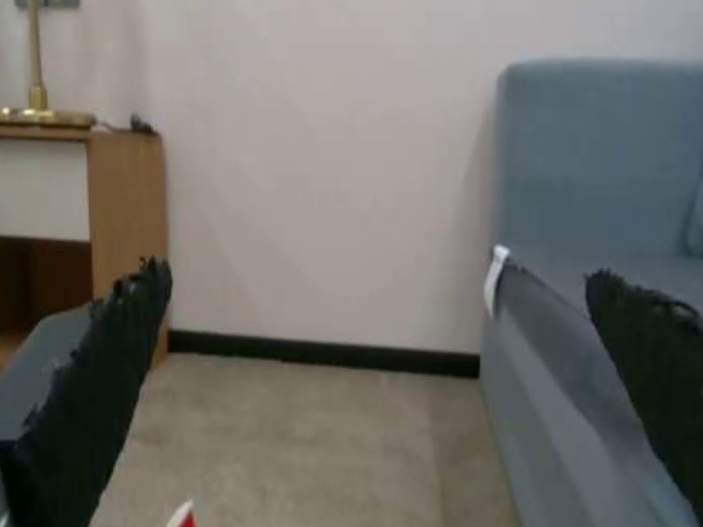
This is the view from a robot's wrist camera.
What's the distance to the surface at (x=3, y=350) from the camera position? approximately 1088 mm
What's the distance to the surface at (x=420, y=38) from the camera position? approximately 1205 mm
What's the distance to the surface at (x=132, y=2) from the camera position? approximately 1255 mm
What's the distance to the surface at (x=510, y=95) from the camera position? approximately 1092 mm
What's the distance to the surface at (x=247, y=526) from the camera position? approximately 751 mm
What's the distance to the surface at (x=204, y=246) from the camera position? approximately 1304 mm
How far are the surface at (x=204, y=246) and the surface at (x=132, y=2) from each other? approximately 497 mm
